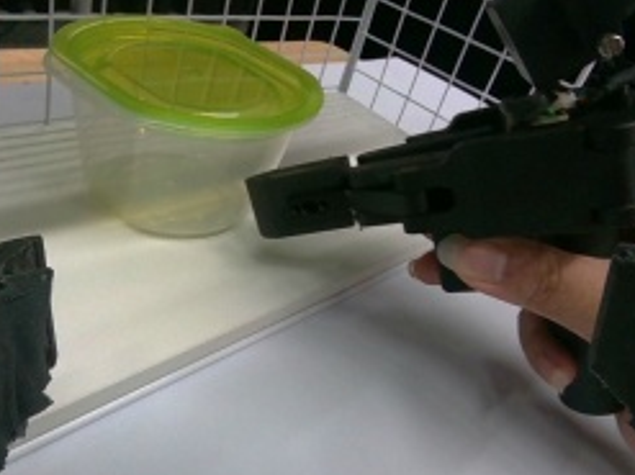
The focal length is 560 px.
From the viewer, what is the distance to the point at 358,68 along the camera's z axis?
517mm

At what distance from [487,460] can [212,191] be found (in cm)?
14.4

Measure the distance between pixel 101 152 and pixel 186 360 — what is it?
0.085 m

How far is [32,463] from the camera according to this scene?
0.499ft

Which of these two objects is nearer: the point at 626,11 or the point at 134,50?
the point at 626,11

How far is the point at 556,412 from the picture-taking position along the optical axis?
240 millimetres

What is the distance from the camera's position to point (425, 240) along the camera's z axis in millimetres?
295

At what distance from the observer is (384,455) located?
0.195m

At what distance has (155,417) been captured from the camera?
178 mm

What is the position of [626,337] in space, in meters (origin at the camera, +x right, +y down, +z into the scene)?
(0.045, 0.015, 0.086)

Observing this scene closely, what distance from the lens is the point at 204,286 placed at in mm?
213

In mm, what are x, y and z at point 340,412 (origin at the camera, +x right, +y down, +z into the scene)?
(8, 64, 203)

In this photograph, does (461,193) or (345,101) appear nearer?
(461,193)

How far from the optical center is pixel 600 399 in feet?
0.674

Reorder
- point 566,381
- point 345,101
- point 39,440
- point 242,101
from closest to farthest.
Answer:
1. point 39,440
2. point 566,381
3. point 242,101
4. point 345,101

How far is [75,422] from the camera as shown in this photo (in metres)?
0.163

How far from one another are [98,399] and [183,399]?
0.031m

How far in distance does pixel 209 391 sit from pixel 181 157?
0.084m

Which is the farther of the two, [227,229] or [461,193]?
[227,229]

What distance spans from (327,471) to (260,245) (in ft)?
0.330

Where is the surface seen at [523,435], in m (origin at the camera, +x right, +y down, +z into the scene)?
(0.079, 0.077, 0.223)

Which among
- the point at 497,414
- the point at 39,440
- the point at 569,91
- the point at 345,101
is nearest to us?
the point at 39,440

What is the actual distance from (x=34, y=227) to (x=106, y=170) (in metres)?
0.035
